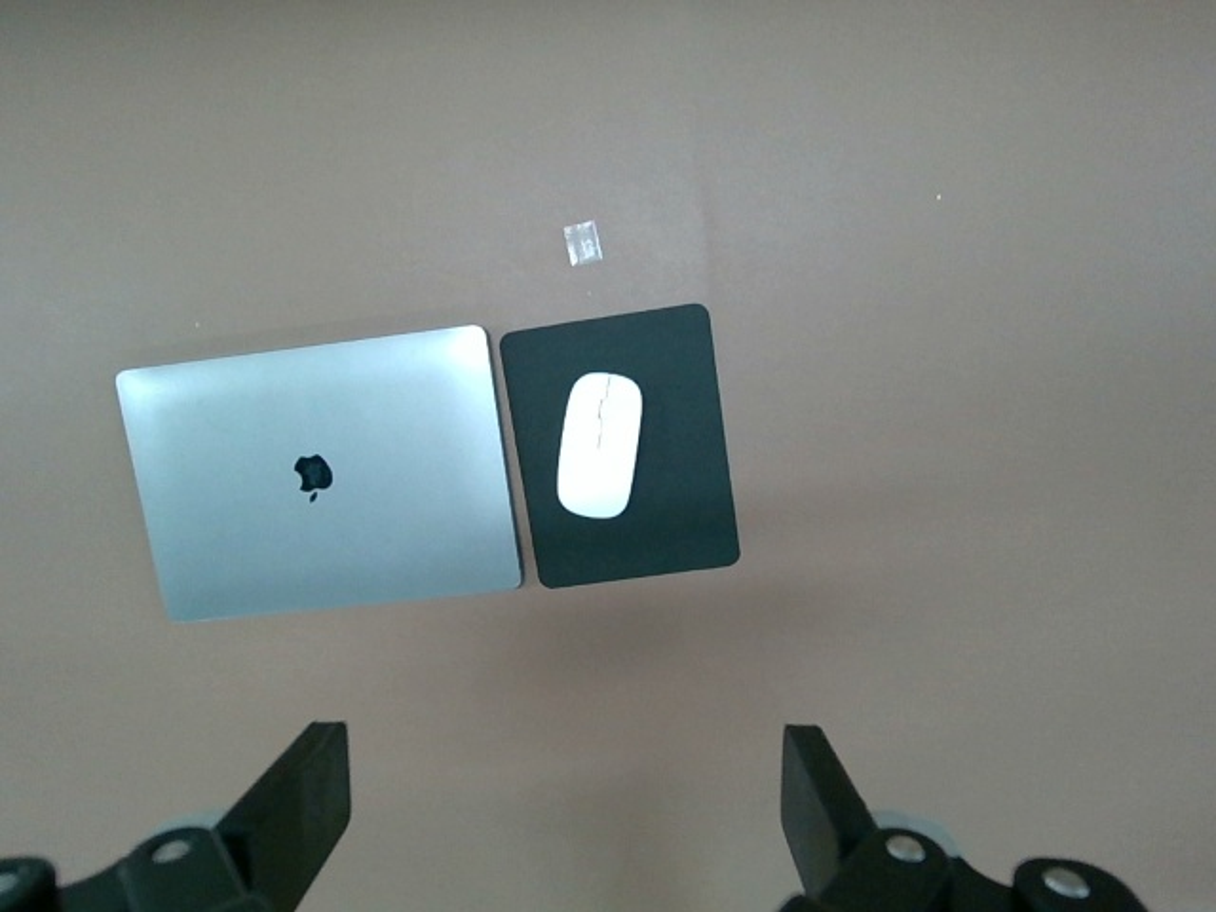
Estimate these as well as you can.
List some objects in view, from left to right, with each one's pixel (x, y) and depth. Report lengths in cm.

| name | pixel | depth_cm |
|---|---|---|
| silver laptop | [373, 470] | 58.4 |
| clear plastic piece | [582, 240] | 55.5 |
| white computer mouse | [601, 424] | 56.6 |
| black mouse pad | [679, 515] | 58.3 |

